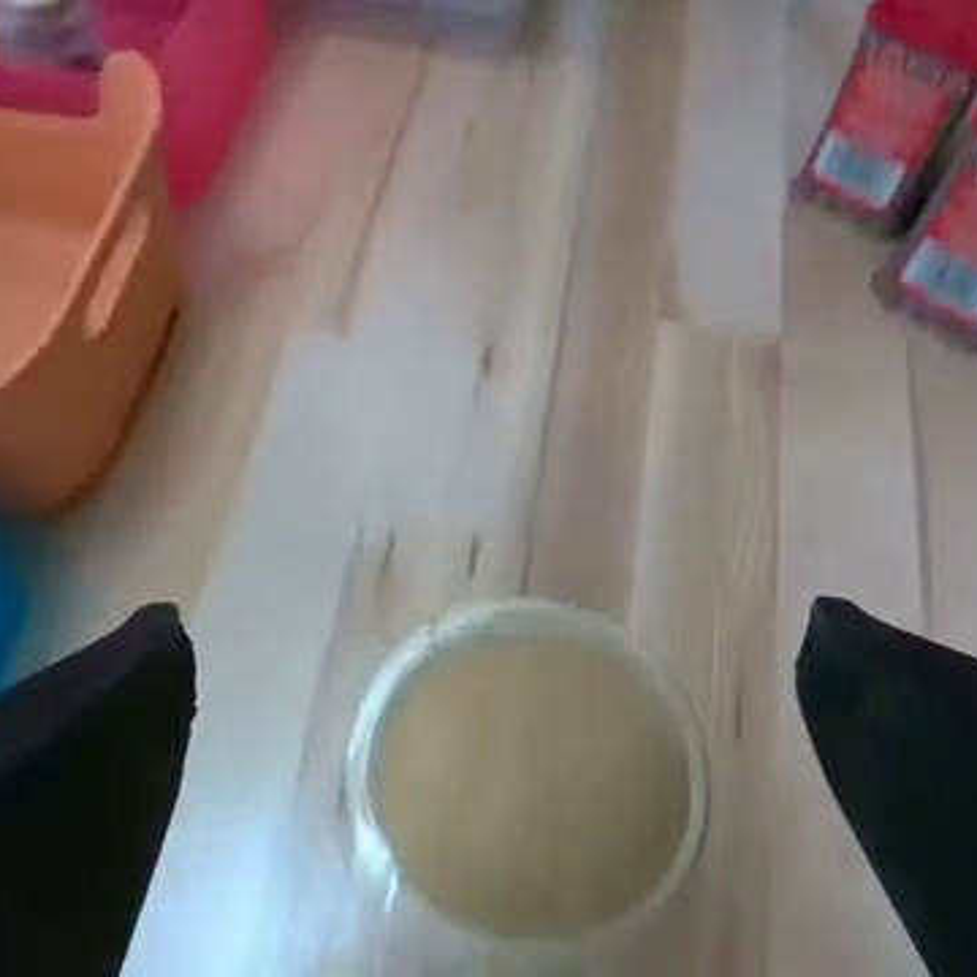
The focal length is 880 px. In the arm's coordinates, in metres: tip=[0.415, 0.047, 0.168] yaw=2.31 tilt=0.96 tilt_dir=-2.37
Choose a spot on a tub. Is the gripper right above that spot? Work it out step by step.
Tub: pixel (530, 774)
Spot straight below the gripper: (487, 750)
Offset right in the picture ≈ 0.007 m
Offset up in the picture ≈ -0.004 m
Picture right, in the arm's axes = (cos(yaw), sin(yaw)) = (cos(2.31), sin(2.31)) = (-0.674, 0.739)
Picture up, in the arm's axes = (-sin(yaw), cos(yaw)) = (-0.739, -0.674)
Move = offset right · picture right + offset up · picture up = 0.007 · (-0.674, 0.739) + (-0.004) · (-0.739, -0.674) = (-0.002, 0.008) m
Goal = tip + move = (0.415, 0.047) + (-0.002, 0.008) = (0.413, 0.055) m
Length of the move = √((-0.002)² + 0.008²) = 0.008 m
Lined up (within 0.02 m)? 0.008 < 0.02, so yes
